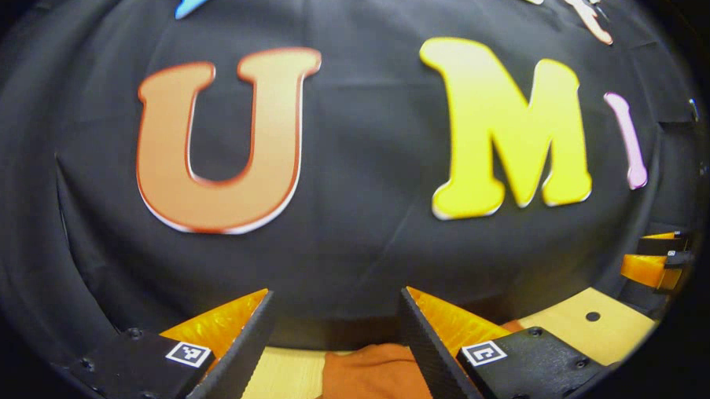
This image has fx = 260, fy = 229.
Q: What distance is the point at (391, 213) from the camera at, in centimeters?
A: 32.8
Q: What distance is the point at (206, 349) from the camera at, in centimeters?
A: 6.3
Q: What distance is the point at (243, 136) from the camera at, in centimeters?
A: 32.4
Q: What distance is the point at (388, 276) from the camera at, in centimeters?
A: 33.8
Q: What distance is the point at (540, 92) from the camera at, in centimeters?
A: 31.9
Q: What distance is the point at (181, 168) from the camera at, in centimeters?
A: 32.0
